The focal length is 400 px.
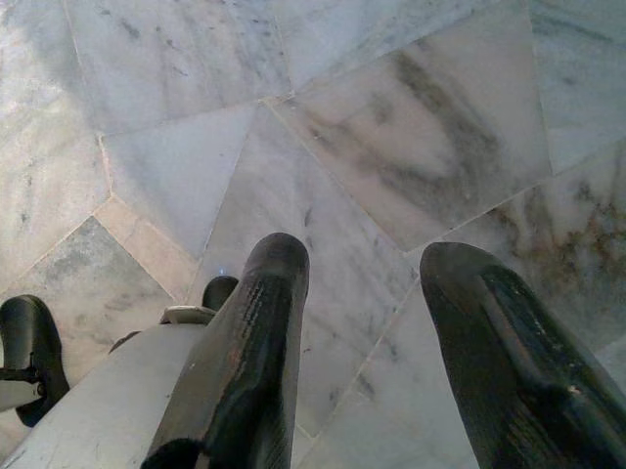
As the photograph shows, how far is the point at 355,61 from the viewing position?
654 mm

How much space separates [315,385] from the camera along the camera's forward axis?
65.0 cm

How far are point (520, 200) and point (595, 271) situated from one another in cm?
19.3

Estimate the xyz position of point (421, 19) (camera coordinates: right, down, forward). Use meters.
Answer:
(0.184, -0.363, 0.666)

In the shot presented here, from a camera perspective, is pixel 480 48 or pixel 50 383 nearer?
pixel 50 383

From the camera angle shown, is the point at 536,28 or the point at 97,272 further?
the point at 536,28

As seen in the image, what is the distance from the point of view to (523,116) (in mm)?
688

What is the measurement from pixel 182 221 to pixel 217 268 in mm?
93

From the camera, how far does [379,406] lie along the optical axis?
0.665m

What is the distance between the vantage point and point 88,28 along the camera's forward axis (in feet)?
2.009

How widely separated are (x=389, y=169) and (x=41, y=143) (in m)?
0.551

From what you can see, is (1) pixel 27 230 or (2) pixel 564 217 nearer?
(1) pixel 27 230

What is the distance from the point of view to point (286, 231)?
0.646 meters

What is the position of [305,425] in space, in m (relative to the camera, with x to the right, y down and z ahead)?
(-0.011, 0.317, 0.651)

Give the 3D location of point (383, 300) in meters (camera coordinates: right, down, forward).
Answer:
(0.119, 0.113, 0.663)

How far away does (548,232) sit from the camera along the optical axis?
69.9 cm

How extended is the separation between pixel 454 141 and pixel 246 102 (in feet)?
1.163

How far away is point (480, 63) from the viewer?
0.678m

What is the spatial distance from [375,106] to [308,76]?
121mm

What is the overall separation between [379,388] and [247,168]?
16.70 inches

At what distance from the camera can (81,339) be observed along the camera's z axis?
61.2 centimetres
